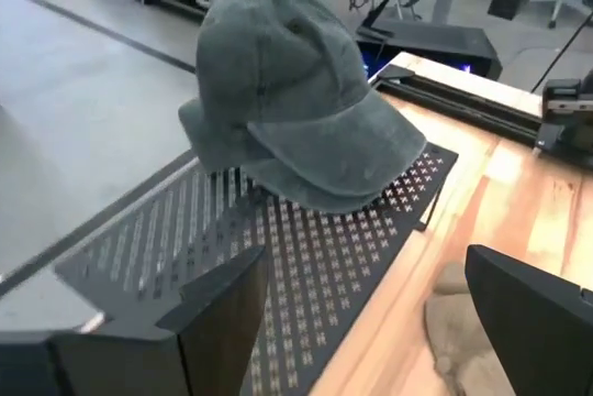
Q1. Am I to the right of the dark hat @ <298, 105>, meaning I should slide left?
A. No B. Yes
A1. B.

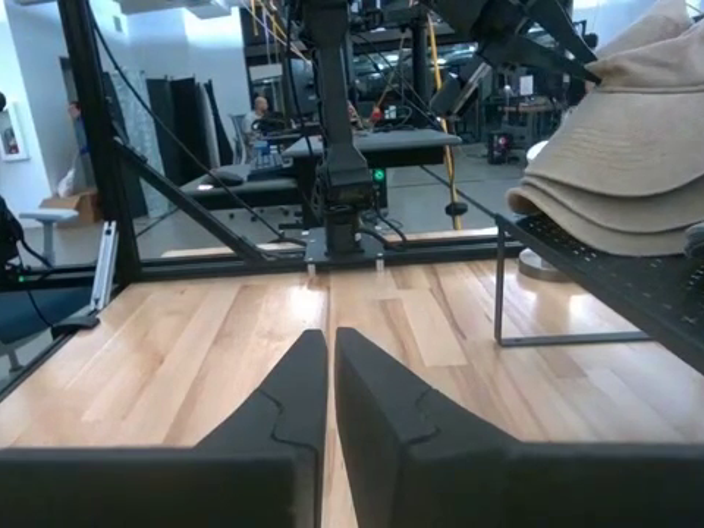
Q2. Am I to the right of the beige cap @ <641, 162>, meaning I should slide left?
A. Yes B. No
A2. B.

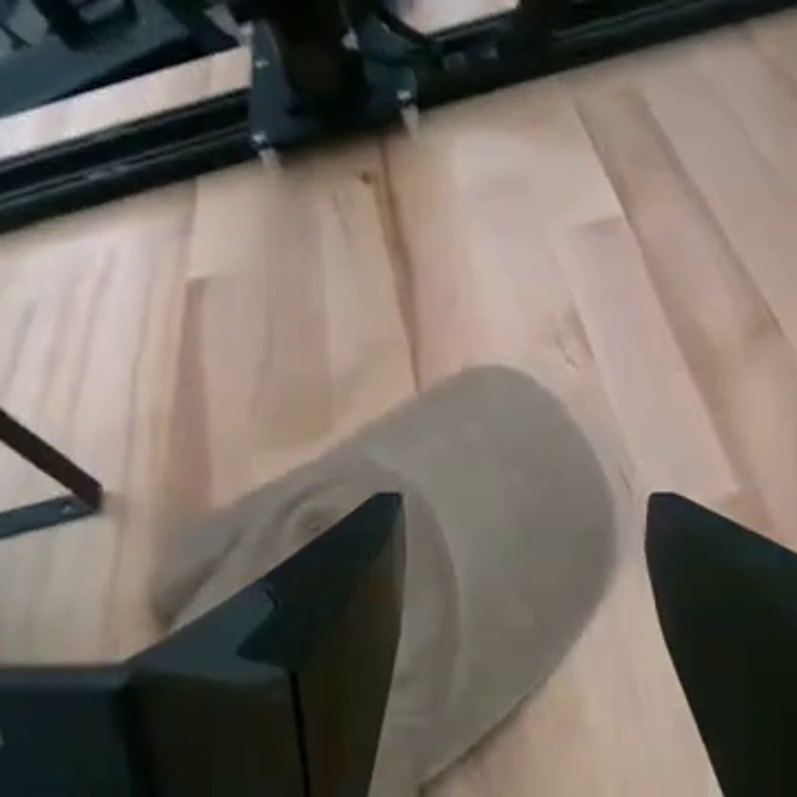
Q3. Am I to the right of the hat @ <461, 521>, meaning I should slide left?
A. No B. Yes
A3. B.

